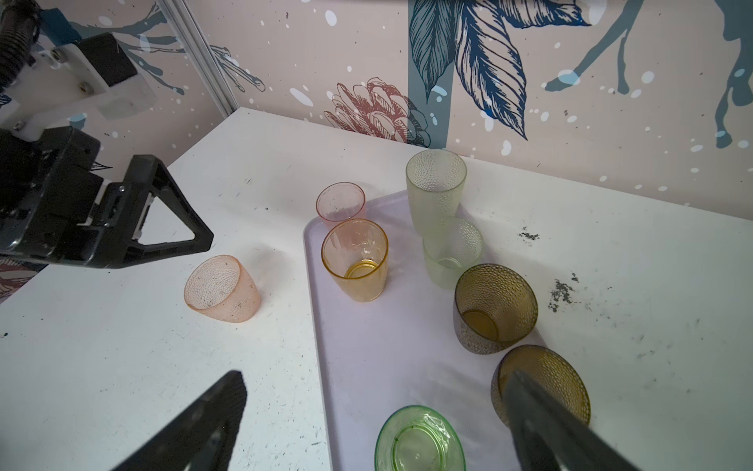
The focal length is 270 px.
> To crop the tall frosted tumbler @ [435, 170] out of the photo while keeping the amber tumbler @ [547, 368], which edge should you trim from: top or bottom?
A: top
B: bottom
A: top
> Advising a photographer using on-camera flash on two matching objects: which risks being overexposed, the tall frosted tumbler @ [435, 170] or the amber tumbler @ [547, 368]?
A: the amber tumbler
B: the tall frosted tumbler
A: the amber tumbler
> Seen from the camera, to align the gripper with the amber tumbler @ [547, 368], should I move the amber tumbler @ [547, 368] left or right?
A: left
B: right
A: left
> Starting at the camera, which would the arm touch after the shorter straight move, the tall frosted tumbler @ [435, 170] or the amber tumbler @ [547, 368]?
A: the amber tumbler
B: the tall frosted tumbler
A: the amber tumbler
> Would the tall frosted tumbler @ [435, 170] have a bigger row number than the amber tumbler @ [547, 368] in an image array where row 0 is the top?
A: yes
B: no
B: no
